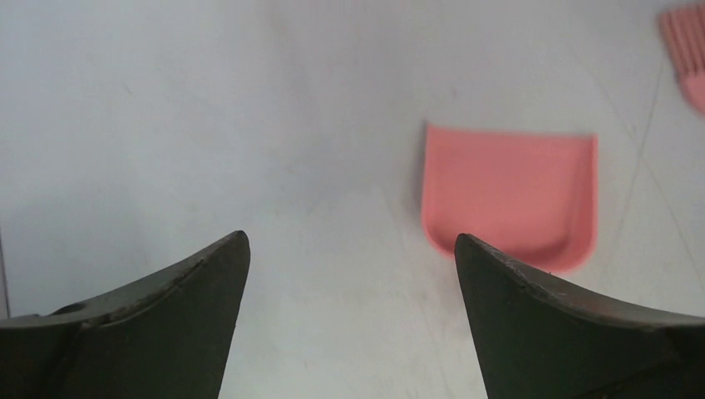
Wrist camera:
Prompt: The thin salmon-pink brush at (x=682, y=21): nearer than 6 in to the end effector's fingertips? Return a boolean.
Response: False

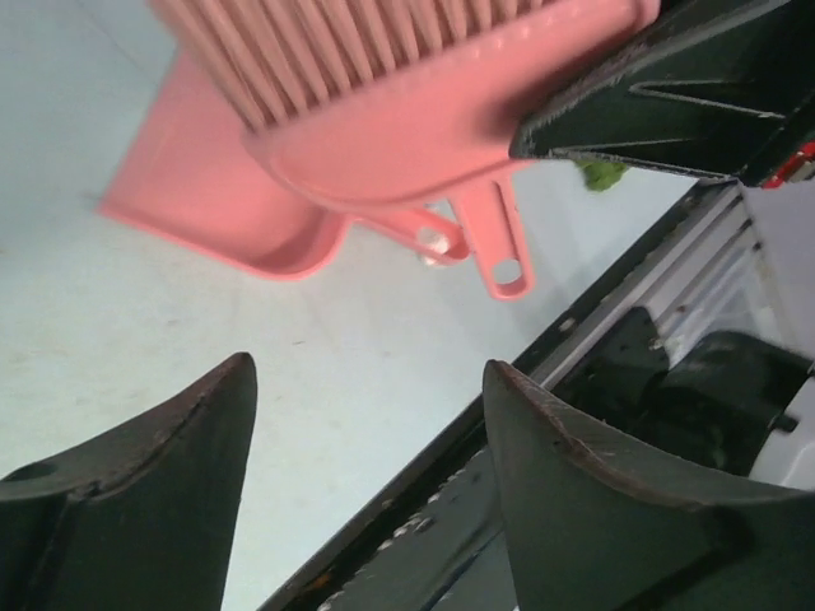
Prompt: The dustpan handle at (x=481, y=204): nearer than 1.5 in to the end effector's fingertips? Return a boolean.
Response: False

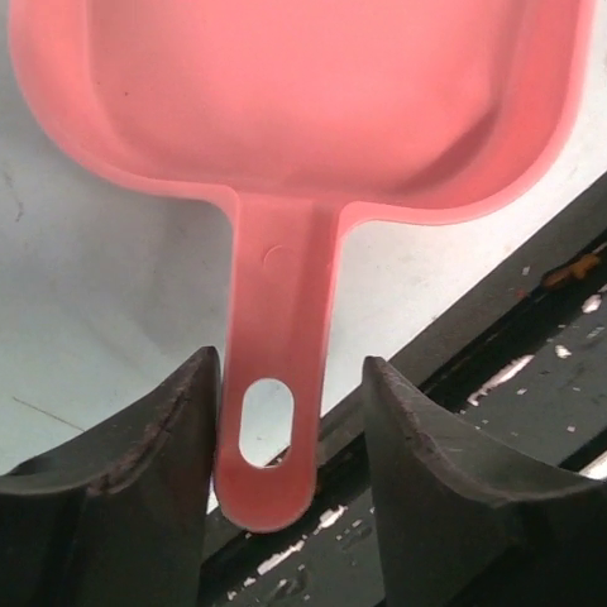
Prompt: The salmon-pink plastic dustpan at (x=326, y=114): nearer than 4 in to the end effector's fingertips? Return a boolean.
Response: True

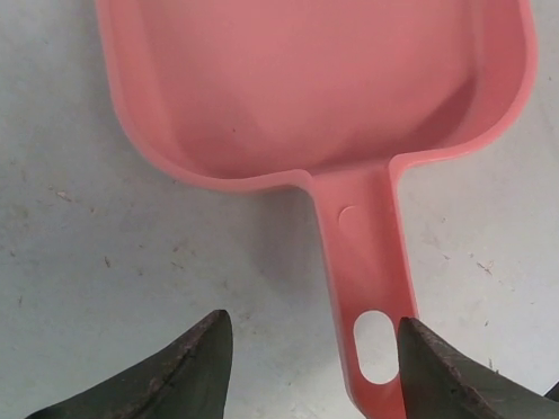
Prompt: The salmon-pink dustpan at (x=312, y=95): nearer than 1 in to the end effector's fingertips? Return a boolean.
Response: False

